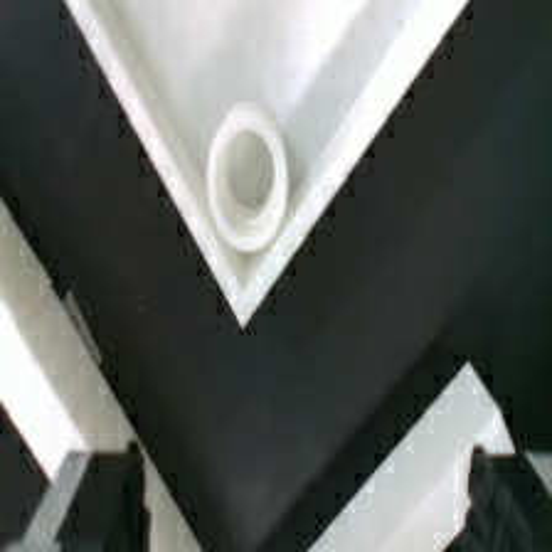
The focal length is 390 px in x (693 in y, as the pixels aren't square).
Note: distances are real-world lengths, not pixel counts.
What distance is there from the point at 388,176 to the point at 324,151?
3.2 cm

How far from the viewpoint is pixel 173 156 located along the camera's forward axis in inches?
6.24

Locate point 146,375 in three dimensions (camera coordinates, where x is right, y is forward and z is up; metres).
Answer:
(-0.068, 0.198, -0.030)

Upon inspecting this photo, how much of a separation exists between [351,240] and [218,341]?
2.85 inches

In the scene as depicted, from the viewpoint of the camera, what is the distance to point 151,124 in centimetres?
15.2

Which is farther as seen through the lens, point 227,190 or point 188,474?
point 188,474

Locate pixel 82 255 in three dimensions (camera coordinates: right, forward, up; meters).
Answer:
(-0.094, 0.187, 0.004)

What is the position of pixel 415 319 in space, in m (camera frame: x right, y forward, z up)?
(0.069, 0.199, -0.014)

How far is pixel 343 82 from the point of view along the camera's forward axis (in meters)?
0.18

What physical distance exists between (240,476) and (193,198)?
0.314 feet

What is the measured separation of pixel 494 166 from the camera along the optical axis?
188mm

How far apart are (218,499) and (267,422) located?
0.04 m

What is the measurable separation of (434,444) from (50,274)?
0.19 metres

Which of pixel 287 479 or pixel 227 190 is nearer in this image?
pixel 227 190

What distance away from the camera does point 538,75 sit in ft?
0.60

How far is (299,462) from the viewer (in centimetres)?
21.0

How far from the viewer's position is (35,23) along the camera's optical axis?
169mm

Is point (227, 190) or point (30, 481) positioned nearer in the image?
point (227, 190)

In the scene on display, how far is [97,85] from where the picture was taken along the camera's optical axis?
0.570ft

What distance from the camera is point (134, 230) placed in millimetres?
185

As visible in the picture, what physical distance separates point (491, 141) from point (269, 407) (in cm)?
13.1
